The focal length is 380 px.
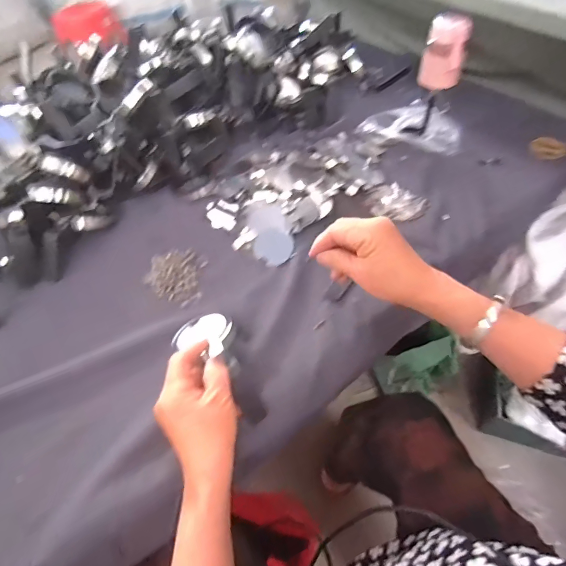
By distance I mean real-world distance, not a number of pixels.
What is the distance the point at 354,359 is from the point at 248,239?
218 mm

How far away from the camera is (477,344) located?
1.121 feet

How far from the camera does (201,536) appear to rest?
0.299 metres

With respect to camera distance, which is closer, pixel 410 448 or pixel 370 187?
pixel 410 448

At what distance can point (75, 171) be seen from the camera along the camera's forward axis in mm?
519

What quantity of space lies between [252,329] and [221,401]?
11.4 cm

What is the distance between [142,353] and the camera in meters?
0.439

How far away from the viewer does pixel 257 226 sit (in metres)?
0.541

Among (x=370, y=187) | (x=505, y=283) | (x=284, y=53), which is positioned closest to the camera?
(x=370, y=187)

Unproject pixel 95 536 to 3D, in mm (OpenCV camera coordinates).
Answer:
(-167, 225, 342)

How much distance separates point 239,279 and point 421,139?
392 millimetres

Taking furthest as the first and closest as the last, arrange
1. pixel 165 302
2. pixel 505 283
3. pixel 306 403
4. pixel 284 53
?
pixel 284 53 > pixel 505 283 > pixel 165 302 > pixel 306 403

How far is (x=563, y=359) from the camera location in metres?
0.312

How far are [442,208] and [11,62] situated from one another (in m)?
2.655

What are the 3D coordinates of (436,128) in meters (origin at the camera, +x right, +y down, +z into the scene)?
(0.262, -0.265, 0.642)

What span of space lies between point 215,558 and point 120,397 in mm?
188

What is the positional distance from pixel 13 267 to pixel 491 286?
755 millimetres

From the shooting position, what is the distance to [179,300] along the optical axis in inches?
19.06

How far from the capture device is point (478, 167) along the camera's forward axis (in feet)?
1.907

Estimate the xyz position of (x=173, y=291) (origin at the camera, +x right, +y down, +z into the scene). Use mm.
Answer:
(-142, 10, 491)

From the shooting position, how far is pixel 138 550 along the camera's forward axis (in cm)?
35.5

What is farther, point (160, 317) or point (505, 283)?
point (505, 283)
